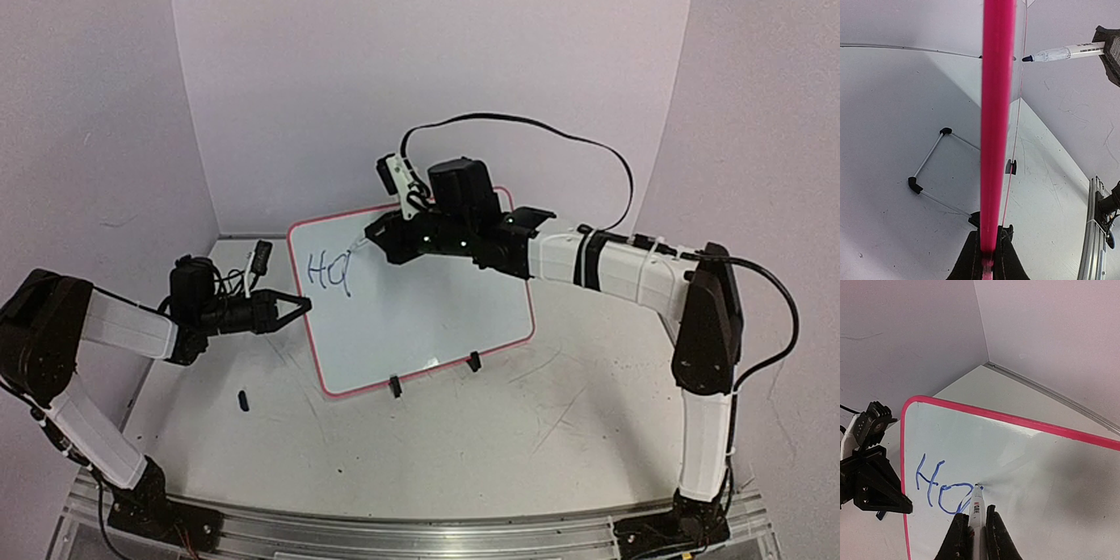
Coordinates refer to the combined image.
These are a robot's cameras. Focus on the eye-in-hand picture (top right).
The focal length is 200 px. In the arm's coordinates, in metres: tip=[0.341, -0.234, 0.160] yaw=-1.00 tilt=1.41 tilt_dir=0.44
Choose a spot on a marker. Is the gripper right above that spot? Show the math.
Marker: at (1059, 54)
Going straight down, the gripper lands at: (901, 273)
Gap right in the image: about -0.003 m
Gap up in the image: about 0.092 m
Image right, in the arm's axes = (cos(yaw), sin(yaw)) = (cos(-1.00), sin(-1.00)) = (0.540, -0.841)
Image up, in the arm's axes = (-sin(yaw), cos(yaw)) = (0.841, 0.540)
Move = gap right * image right + gap up * image up = -0.003 * (0.540, -0.841) + 0.092 * (0.841, 0.540) = (0.076, 0.052) m
Target = tip + move = (0.341, -0.234) + (0.076, 0.052) = (0.417, -0.182) m
Distance to move = sqrt(0.076^2 + 0.052^2) = 0.092 m
Lined up (within 0.02 m)? 0.092 >= 0.02, so no
